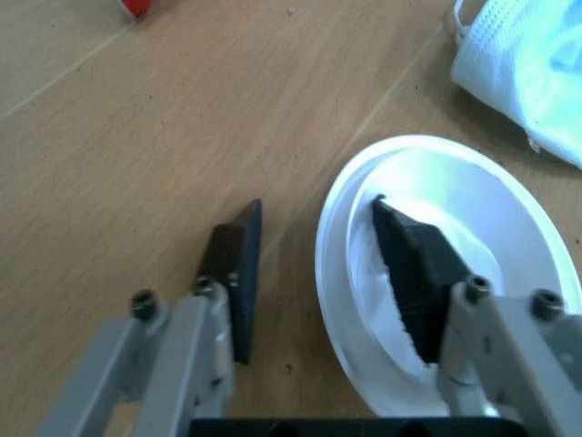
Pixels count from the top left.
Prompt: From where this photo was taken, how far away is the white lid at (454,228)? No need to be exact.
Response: Approximately 15 centimeters.

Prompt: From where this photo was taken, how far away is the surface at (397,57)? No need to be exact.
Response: Approximately 18 centimeters.

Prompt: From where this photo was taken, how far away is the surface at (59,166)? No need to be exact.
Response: Approximately 15 centimeters.

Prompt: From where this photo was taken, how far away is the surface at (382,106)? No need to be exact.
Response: Approximately 17 centimeters.

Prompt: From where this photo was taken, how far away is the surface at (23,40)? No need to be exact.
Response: Approximately 18 centimeters.

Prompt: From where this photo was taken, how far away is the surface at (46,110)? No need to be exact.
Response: Approximately 16 centimeters.

